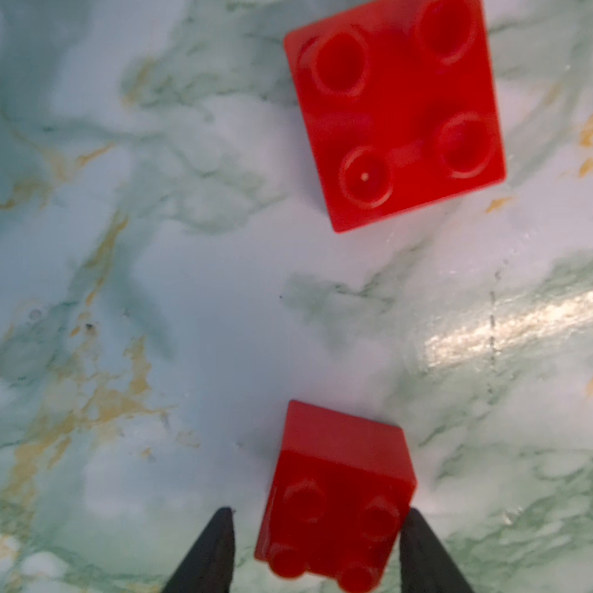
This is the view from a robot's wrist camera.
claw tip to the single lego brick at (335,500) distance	0.5 inches
